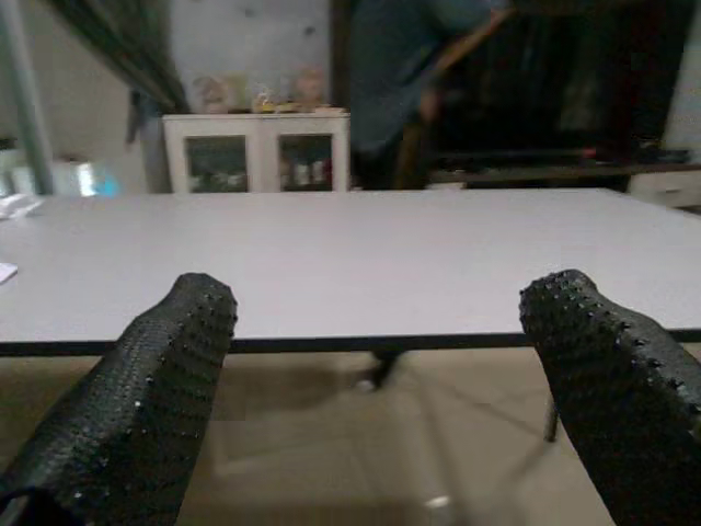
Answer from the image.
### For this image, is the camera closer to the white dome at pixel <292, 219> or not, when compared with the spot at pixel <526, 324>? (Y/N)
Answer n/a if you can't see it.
n/a

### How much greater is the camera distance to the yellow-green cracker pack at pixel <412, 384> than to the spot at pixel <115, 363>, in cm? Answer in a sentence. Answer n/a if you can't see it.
n/a

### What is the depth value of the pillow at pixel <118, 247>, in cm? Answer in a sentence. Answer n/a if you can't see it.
n/a

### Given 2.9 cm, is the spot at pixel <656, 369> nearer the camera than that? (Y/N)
N

